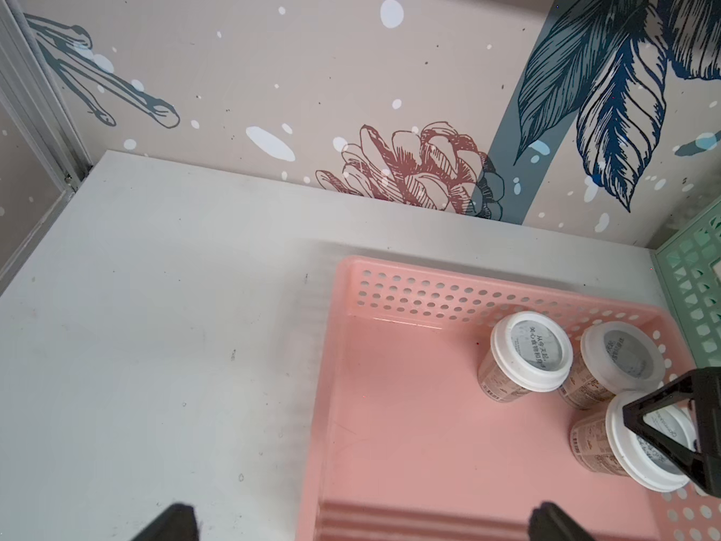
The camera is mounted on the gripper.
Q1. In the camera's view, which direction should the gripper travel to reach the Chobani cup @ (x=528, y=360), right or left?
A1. right

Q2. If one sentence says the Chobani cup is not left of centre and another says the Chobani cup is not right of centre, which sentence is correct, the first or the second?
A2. the first

